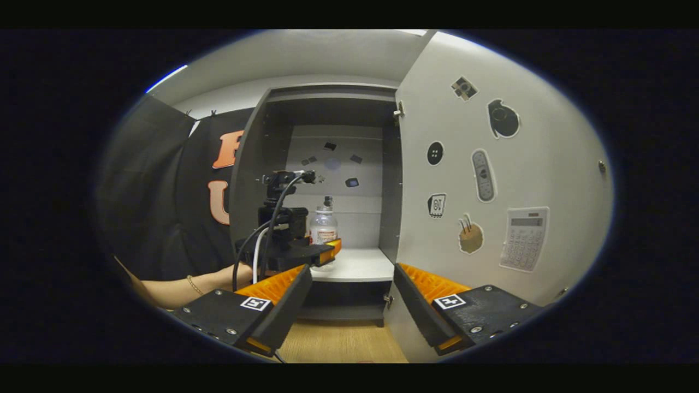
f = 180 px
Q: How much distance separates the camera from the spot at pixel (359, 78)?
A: 47 inches
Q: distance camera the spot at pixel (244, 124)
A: 31 inches
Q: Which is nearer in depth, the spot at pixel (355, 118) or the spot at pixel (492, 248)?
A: the spot at pixel (492, 248)
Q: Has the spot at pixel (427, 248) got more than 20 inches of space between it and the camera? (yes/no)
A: no
